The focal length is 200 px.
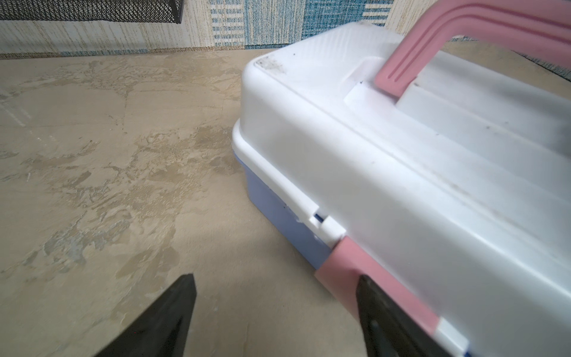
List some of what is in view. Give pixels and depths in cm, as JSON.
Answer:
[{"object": "pink latch", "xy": [342, 262], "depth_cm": 9.9}]

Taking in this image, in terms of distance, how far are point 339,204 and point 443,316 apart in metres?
0.061

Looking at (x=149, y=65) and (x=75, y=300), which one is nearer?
(x=75, y=300)

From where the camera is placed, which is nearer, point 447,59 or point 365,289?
point 365,289

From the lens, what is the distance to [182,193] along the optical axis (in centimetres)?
21.1

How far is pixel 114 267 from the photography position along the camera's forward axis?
167 millimetres

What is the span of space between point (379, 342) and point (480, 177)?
8.1 cm

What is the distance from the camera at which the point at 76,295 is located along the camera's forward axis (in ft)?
0.507

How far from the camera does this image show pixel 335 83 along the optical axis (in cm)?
10.7

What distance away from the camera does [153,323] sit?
66 mm

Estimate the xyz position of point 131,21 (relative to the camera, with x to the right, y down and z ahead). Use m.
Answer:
(-0.193, -0.191, 0.270)

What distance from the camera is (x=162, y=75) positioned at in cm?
34.0

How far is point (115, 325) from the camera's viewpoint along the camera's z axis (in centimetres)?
14.5

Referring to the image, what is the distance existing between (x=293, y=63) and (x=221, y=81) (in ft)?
0.856

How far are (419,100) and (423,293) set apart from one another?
9.2cm

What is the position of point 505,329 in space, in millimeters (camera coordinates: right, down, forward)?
(81, 51, 70)

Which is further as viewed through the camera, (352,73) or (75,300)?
(75,300)

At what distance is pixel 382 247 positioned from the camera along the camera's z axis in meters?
0.093
